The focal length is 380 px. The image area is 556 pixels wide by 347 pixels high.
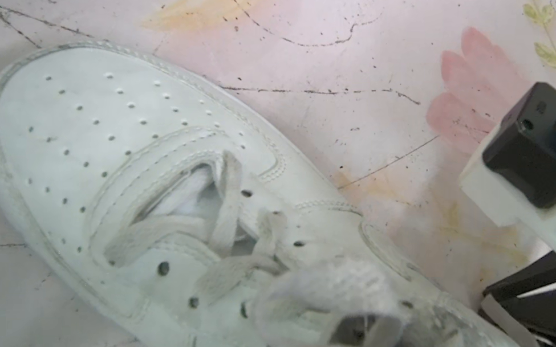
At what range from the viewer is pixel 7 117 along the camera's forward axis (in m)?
0.171

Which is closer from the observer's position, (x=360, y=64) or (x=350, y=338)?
(x=350, y=338)

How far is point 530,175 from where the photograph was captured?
12.4cm

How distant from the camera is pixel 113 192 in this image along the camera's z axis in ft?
0.468

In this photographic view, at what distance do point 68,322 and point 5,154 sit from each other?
6.9 centimetres

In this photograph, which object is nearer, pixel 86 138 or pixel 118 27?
pixel 86 138

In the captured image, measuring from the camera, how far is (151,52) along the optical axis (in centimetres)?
21.8

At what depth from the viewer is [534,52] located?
10.99 inches

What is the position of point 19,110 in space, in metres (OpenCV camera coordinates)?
(-0.093, -0.024, 0.168)

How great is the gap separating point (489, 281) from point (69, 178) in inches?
8.88

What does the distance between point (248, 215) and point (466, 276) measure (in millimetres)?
160

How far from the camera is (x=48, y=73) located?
0.556 feet

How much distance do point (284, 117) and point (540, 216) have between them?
14.2 cm

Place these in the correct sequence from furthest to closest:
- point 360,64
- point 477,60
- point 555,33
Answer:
point 555,33, point 477,60, point 360,64

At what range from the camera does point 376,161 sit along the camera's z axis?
0.757ft

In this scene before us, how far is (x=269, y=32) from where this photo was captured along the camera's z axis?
9.22 inches

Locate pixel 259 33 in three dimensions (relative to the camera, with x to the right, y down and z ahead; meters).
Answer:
(-0.010, -0.080, 0.232)

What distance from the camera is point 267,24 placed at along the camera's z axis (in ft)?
0.770

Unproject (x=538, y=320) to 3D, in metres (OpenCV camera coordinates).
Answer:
(0.121, 0.065, 0.166)

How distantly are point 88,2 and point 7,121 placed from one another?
0.079 meters

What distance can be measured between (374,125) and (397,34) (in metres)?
0.071

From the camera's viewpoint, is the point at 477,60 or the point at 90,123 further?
the point at 477,60

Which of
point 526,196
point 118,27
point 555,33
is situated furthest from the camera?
point 555,33
